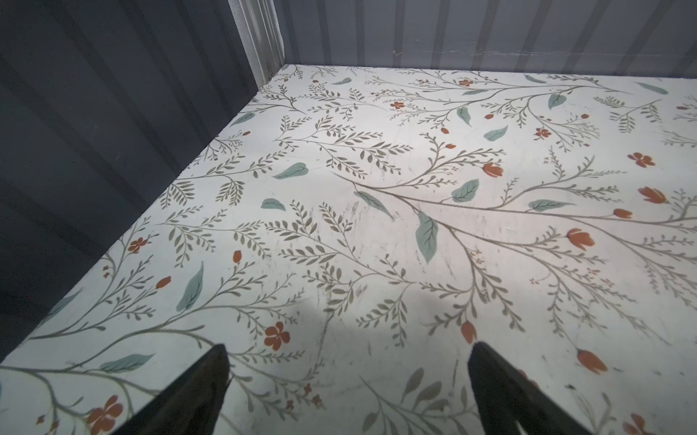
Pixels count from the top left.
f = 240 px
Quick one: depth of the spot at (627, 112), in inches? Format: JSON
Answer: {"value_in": 9.3}
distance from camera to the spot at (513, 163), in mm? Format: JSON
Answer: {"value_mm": 208}
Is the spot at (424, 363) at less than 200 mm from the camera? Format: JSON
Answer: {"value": true}
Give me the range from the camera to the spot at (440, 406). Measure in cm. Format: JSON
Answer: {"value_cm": 11.6}
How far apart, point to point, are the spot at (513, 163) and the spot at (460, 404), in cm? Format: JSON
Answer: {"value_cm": 17.9}
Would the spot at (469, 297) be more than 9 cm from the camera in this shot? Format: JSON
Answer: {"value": true}
